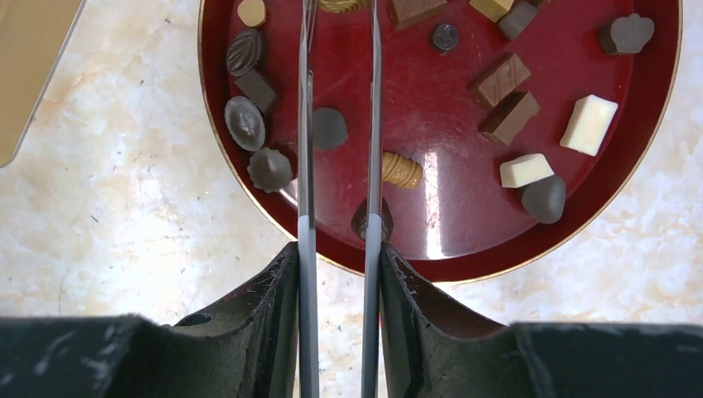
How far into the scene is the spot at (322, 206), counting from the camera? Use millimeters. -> 266 mm
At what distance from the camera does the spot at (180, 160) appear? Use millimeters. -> 264 mm
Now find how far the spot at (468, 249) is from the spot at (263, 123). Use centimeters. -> 17.5 cm
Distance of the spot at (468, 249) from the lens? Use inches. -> 10.7 in
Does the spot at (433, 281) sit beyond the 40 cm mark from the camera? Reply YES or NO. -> NO
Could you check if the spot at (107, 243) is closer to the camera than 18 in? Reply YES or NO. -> YES
